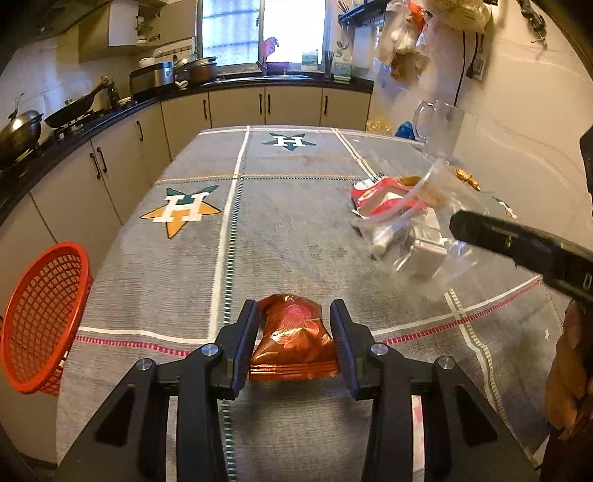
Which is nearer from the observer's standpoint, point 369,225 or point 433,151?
point 369,225

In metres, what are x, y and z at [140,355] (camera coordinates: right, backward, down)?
(-0.110, -0.121, 0.078)

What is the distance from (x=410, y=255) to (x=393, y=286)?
31 mm

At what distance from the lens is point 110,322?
5.24 inches

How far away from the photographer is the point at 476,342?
0.140 metres

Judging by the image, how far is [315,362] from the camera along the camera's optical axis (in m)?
0.099

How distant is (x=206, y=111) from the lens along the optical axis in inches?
48.15

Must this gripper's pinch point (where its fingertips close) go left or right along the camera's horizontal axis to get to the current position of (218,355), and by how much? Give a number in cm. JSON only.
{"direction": "left", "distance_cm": 2.8}

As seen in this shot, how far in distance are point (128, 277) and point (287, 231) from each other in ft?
0.538

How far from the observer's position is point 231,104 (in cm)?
121.9

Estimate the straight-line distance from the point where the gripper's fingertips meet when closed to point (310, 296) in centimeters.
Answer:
4.5

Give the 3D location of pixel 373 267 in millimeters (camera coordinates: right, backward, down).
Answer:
(72, -199, 20)

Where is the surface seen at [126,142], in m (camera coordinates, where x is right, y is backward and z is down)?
(-0.877, -0.852, -0.538)

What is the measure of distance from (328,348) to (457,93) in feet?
2.982

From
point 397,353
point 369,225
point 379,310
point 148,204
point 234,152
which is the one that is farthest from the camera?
point 234,152

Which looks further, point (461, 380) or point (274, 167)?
point (274, 167)

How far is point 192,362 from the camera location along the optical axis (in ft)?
0.224

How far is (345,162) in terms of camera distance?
1.197ft

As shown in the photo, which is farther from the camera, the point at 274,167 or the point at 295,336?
the point at 274,167

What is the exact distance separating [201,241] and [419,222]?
215 mm

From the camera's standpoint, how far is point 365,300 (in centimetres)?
17.3

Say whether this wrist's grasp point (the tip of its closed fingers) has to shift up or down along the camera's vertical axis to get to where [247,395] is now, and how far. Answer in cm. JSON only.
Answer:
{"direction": "down", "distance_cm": 5.7}

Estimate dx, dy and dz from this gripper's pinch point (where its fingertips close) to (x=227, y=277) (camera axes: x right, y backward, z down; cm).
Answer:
(-5.5, -5.1, -0.9)

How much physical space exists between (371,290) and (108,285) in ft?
0.785

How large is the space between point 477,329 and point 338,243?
0.544 feet

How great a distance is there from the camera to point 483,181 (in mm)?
406

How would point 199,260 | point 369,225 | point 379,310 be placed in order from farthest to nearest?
point 369,225
point 199,260
point 379,310
